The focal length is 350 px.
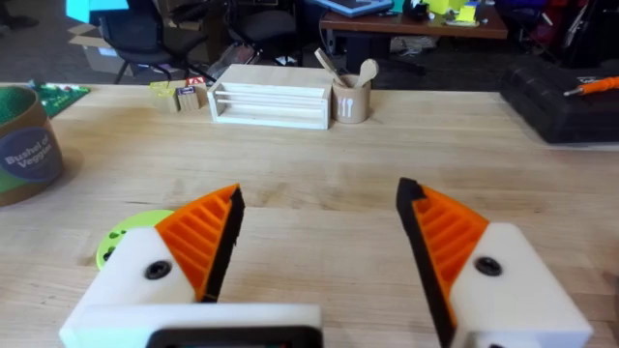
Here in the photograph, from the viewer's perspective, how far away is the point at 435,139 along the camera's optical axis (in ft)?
1.507

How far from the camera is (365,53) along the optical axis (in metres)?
1.461

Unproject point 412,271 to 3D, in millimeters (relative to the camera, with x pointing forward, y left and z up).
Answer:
(320, -89, -93)

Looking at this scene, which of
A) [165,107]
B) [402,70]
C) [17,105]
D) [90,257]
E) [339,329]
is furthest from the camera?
[402,70]

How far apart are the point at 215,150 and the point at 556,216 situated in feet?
1.288

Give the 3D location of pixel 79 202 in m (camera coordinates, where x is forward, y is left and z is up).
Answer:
(0.389, 0.258, -0.037)

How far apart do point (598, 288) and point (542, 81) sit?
296 mm

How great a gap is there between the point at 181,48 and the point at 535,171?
1.832m

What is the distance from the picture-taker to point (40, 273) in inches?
12.79

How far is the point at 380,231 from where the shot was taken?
0.354 metres

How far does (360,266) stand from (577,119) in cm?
34.8

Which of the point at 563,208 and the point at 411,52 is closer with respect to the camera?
the point at 563,208

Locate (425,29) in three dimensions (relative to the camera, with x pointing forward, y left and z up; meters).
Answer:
(1.221, -0.384, 0.483)

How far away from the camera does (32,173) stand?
1.295 ft

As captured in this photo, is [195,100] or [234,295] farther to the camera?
[195,100]

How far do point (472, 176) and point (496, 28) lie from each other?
1.010 meters

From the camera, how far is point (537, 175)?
0.408 m

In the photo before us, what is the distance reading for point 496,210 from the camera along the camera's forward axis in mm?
371

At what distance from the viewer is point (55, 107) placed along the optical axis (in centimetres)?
53.9

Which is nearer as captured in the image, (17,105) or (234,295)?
(234,295)

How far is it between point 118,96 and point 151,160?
7.52 inches

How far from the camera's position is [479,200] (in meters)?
0.381

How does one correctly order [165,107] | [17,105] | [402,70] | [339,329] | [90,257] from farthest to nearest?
1. [402,70]
2. [165,107]
3. [17,105]
4. [90,257]
5. [339,329]
